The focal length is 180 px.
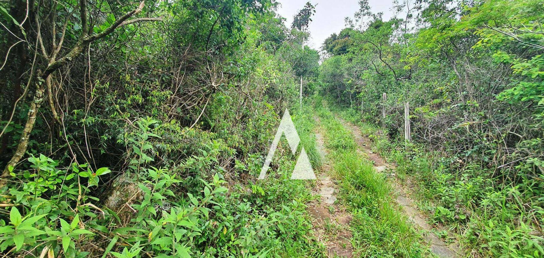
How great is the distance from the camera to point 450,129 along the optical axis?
3.36 m

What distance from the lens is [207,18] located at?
2.42 m

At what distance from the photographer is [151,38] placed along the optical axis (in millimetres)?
2285

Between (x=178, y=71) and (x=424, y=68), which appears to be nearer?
(x=178, y=71)

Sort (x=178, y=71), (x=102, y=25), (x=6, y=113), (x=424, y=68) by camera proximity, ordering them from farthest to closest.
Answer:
1. (x=424, y=68)
2. (x=178, y=71)
3. (x=102, y=25)
4. (x=6, y=113)

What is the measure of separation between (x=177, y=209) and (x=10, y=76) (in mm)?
1547

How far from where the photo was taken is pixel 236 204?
191 centimetres

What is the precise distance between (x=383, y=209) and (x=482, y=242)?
96 centimetres

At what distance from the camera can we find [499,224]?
2.05 m

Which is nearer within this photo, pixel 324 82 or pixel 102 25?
pixel 102 25

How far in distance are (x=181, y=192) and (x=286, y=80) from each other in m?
5.77

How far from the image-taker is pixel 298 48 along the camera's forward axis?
10742 millimetres

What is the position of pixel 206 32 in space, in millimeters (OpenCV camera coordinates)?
(-912, -1343, 2559)

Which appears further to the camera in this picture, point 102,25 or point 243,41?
point 243,41

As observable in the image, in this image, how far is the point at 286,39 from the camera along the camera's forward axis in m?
10.3

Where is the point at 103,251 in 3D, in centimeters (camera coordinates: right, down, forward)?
(-103, 74, 112)

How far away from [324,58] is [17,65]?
66.7 ft

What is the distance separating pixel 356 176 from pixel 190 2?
358 cm

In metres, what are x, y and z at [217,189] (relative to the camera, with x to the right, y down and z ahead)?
(-0.38, 0.42, 1.28)

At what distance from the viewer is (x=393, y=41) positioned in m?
8.55

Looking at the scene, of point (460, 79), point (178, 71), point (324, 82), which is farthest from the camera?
point (324, 82)

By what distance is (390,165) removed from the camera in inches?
154

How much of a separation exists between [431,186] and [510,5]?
8.85 ft
